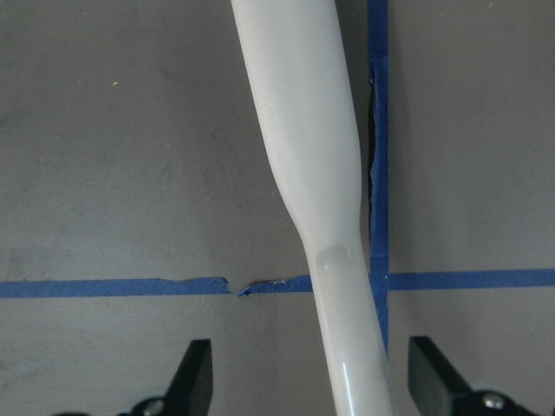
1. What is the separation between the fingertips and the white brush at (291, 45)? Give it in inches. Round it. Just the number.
5
